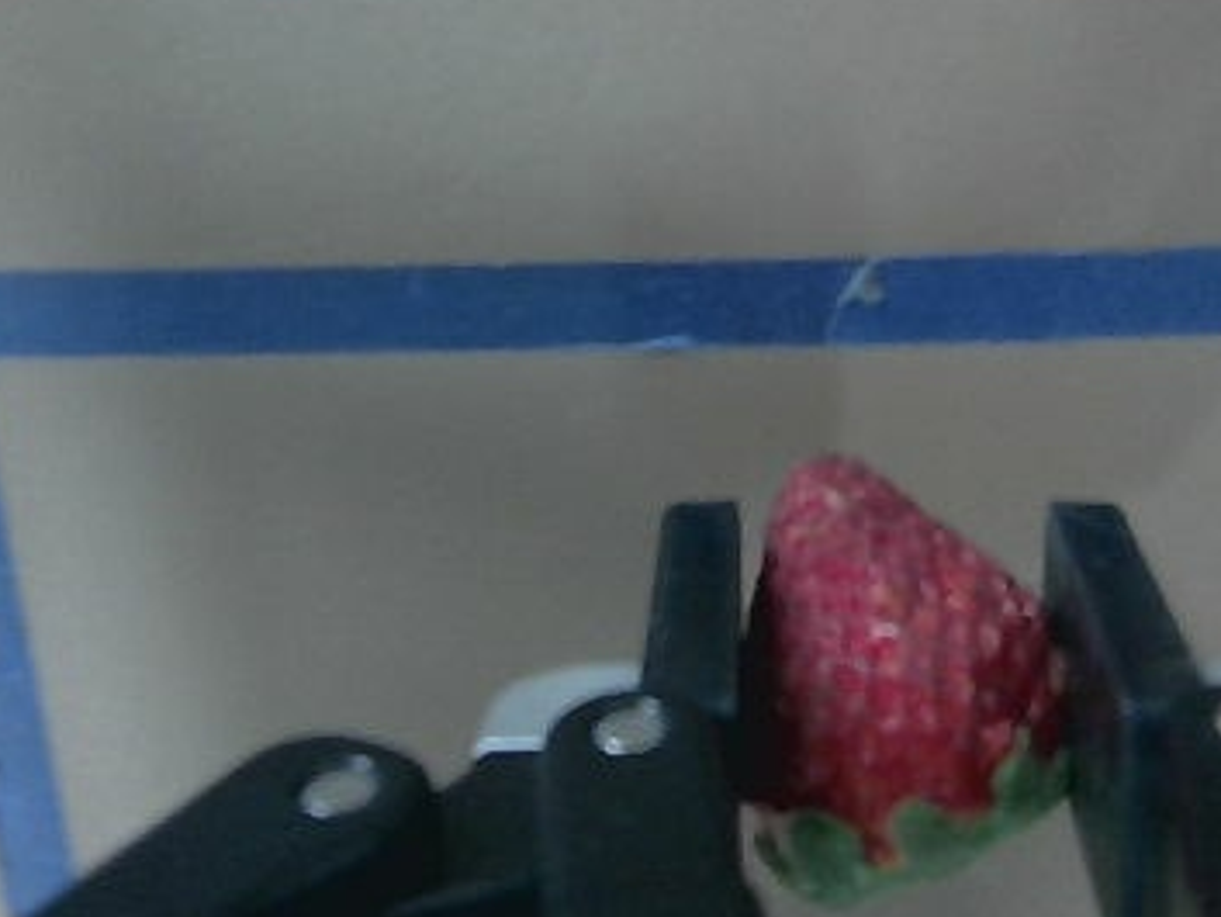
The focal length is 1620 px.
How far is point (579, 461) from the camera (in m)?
0.174
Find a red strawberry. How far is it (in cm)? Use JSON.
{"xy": [890, 683], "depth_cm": 13.9}
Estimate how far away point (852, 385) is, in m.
0.170
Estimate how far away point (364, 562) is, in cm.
17.8
